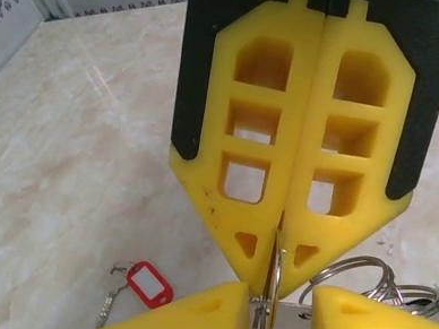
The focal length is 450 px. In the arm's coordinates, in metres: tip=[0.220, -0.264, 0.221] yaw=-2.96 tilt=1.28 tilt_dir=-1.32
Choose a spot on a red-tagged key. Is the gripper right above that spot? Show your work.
Red-tagged key: pixel (147, 282)
Where the gripper would land: (281, 306)
Error right in the image ≈ -0.152 m
Error up in the image ≈ 0.135 m
Image right, in the arm's axes = (cos(yaw), sin(yaw)) = (cos(-2.96), sin(-2.96)) = (-0.984, -0.181)
Image up, in the arm's axes = (-sin(yaw), cos(yaw)) = (0.181, -0.984)
Move = error right * image right + error up * image up = -0.152 * (-0.984, -0.181) + 0.135 * (0.181, -0.984) = (0.174, -0.105) m
Target = tip + move = (0.220, -0.264) + (0.174, -0.105) = (0.394, -0.369) m
Distance to move = sqrt(0.174^2 + (-0.105)^2) = 0.203 m
Lined up (within 0.02 m)? 0.203 >= 0.02, so no
